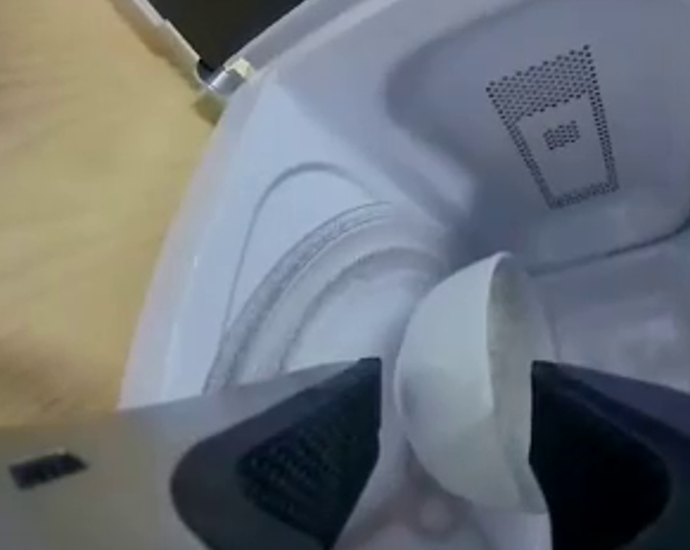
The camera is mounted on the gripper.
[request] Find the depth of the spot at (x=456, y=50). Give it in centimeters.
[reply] 11.5 centimeters.
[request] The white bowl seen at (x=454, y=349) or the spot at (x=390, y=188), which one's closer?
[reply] The white bowl seen at (x=454, y=349).
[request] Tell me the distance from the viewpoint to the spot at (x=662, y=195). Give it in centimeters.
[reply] 17.6 centimeters.
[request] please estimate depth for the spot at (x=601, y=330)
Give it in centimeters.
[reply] 24.4 centimeters.
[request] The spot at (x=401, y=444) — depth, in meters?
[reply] 0.147 meters.
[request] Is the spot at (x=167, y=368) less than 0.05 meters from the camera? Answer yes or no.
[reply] No.
